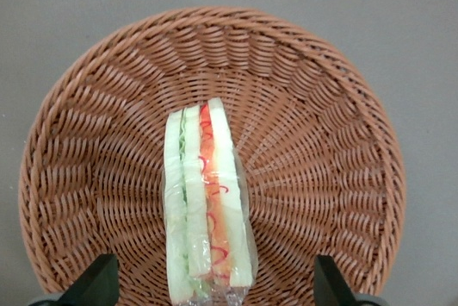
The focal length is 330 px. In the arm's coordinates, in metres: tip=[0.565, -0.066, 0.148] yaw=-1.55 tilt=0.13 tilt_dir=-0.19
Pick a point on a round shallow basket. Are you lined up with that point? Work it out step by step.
Round shallow basket: at (312, 132)
Where the gripper would land: (220, 242)
Gap right in the picture ≈ 0.078 m
Gap up in the picture ≈ 0.064 m
Picture right, in the arm's axes = (cos(yaw), sin(yaw)) = (cos(-1.55), sin(-1.55)) = (0.021, -1.000)
Picture up, in the arm's axes = (-sin(yaw), cos(yaw)) = (1.000, 0.021)
Move = gap right × picture right + gap up × picture up = 0.078 × (0.021, -1.000) + 0.064 × (1.000, 0.021) = (0.066, -0.077) m
Goal = tip + move = (0.565, -0.066) + (0.066, -0.077) = (0.631, -0.143) m
Length of the move = √(0.066² + (-0.077)²) = 0.101 m
Lined up (within 0.02 m)? 0.101 ≥ 0.02, so no
